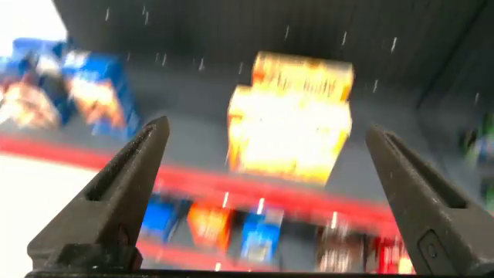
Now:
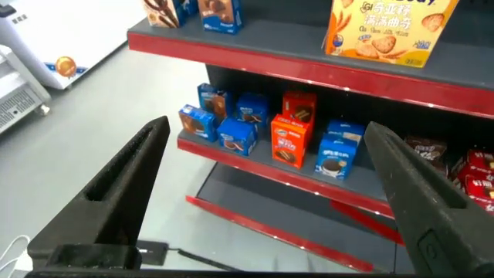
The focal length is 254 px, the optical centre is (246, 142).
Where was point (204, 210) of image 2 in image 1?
out of view
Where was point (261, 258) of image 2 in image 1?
out of view
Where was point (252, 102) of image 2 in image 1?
hidden
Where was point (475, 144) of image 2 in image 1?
hidden
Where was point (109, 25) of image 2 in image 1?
out of view
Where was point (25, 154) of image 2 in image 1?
out of view
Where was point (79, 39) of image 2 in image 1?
out of view
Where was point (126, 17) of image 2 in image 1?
hidden
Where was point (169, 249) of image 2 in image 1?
out of view
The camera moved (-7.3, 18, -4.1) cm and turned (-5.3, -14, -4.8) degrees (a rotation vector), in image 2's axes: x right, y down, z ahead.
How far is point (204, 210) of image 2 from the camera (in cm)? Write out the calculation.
Match in image 1: out of view, so can't triangulate
Depth by eye: about 128.9 cm
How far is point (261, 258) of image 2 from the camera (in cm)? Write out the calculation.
Match in image 1: out of view, so can't triangulate
Depth by eye: about 113.4 cm
